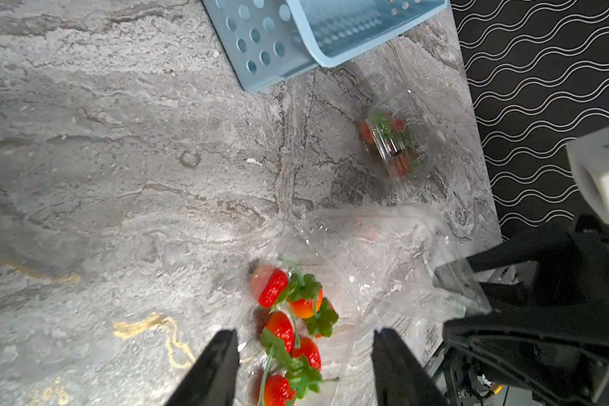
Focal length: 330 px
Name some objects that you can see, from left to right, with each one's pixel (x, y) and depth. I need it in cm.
- red strawberry: [278, 281], 23.2 cm
- red strawberry: [279, 324], 22.3 cm
- red strawberry: [302, 308], 23.4 cm
- red strawberry: [308, 349], 23.6 cm
- red strawberry: [402, 164], 37.3 cm

